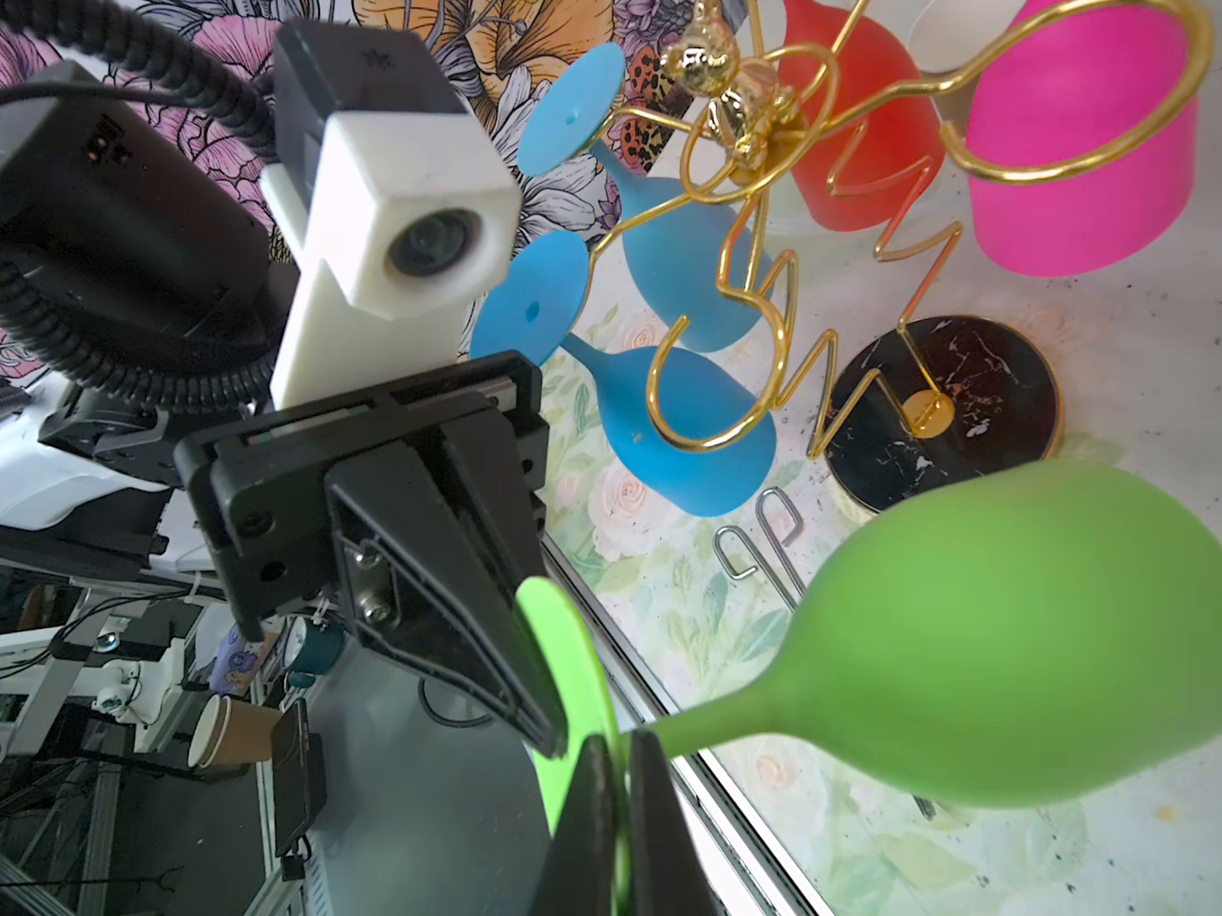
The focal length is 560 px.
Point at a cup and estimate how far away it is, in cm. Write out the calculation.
Pixel: (236, 724)
Edge pixels: (196, 727), (270, 746)
Span in pixels = sqrt((270 - 196)^2 + (746 - 727)^2) = 76 px
Real span: about 10.5 cm
Depth = focal length * real span / span in pixels = 560 * 10.5 / 76 = 77.4 cm
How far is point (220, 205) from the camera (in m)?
0.178
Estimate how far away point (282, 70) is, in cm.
10.3
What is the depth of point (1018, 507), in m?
0.135
